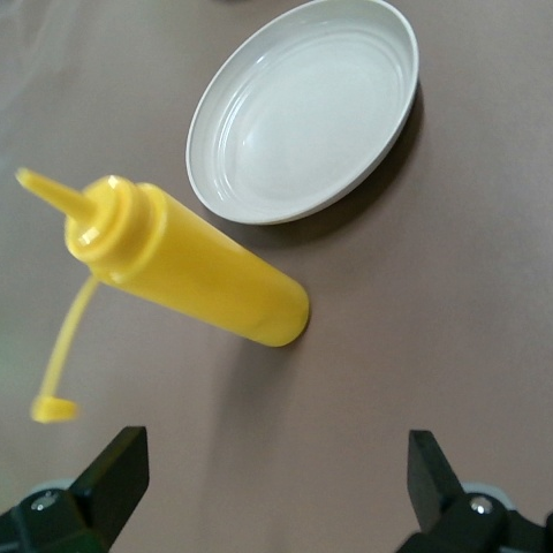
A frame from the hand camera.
1. Work out how far the gripper fingertips are from the yellow squeeze bottle seen at [189, 270]. Reply in plain English.
84 mm, roughly.
2. After going 300 mm forward, am I still short of the cream-white plate seen at [303, 108]?
No
3. Work out how much the end effector should move sideways and vertically to point at the cream-white plate seen at [303, 108]. Reply in plain English.
That's 6 mm to the right and 172 mm up.
